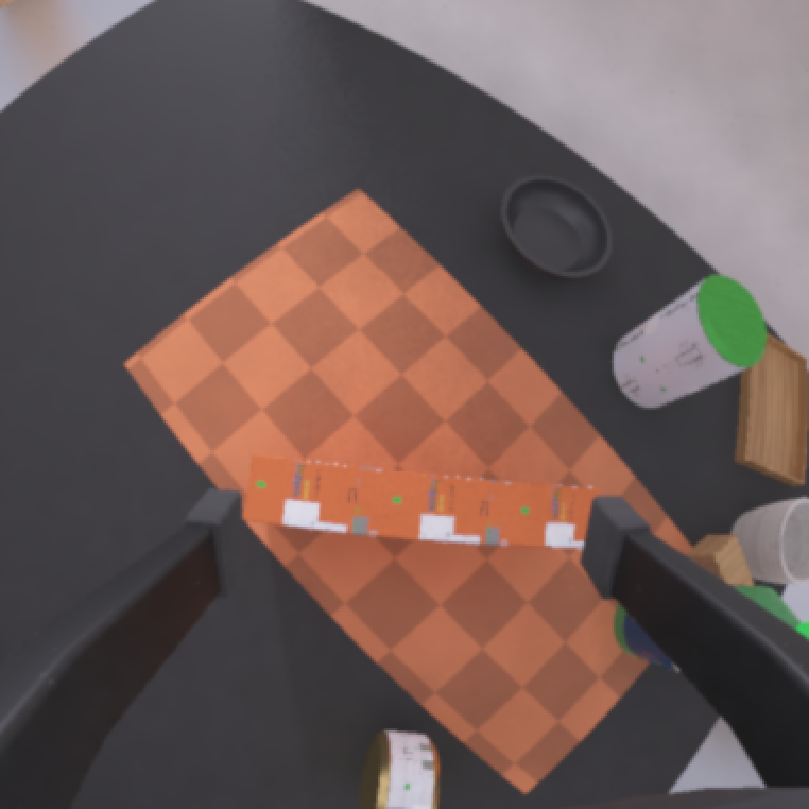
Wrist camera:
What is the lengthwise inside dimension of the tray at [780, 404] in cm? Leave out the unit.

13.3

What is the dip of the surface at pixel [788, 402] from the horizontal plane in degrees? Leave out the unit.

3

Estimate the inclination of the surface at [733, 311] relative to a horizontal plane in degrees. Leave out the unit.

0

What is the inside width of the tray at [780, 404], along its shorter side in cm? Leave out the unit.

8.9

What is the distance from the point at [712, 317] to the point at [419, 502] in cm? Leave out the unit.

21.5

